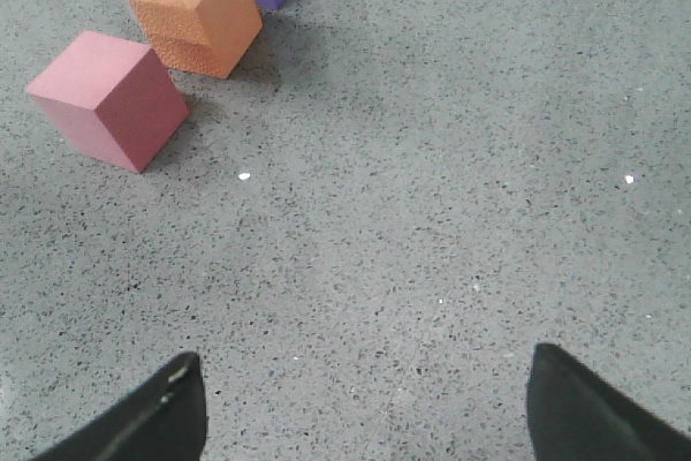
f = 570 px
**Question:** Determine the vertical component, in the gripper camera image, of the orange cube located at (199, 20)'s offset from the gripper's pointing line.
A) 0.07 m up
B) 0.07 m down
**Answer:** A

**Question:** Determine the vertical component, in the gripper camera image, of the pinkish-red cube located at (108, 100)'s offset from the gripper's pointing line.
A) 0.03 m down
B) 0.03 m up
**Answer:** B

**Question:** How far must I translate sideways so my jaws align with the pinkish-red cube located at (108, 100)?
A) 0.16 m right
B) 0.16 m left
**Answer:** B

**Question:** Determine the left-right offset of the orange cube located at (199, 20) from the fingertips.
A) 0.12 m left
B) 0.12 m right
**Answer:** A

